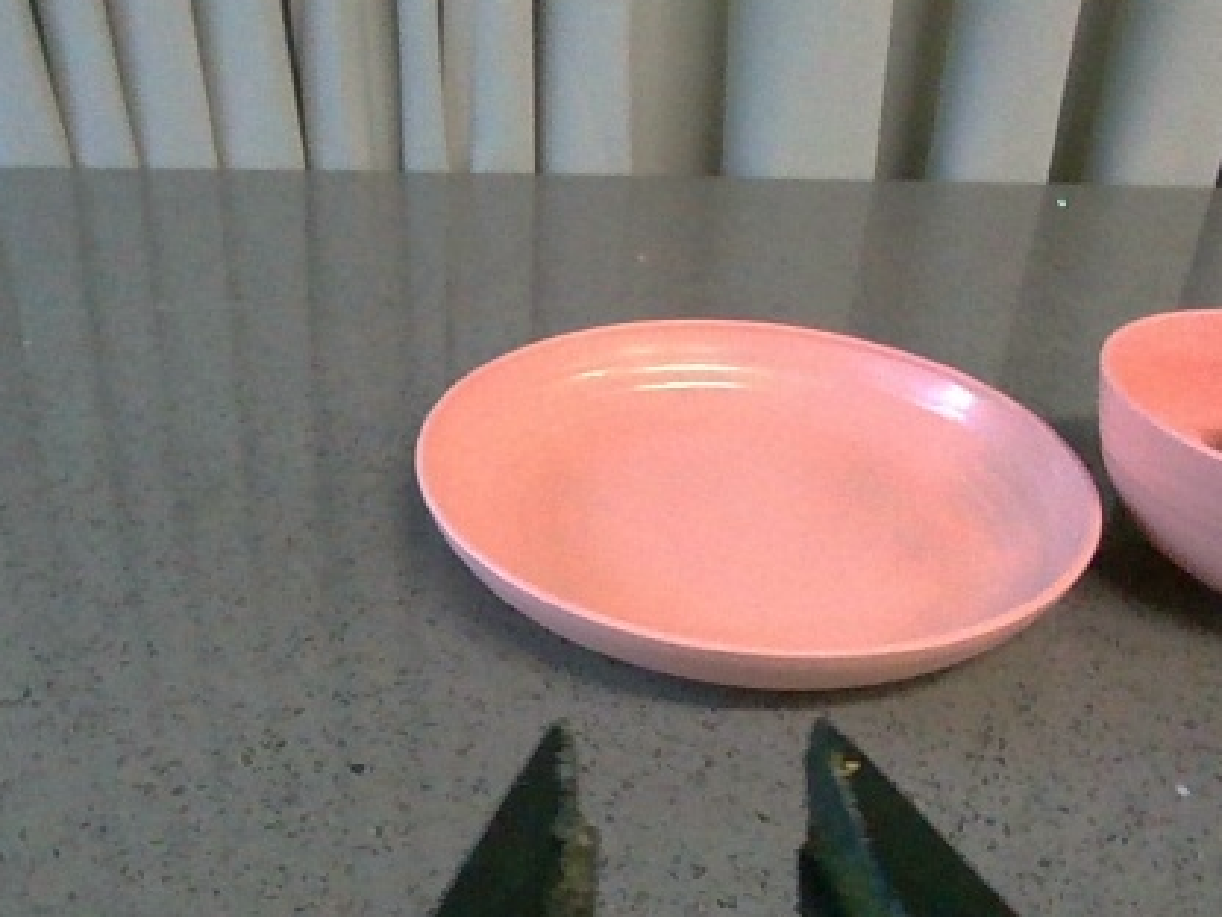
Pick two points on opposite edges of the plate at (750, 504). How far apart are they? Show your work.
True span: about 18.5 cm
Edges: (427, 504), (1097, 504)
Apparent span = 1097 - 427 = 670 px
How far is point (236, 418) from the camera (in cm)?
42.1
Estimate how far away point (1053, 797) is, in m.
0.263
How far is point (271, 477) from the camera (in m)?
0.384
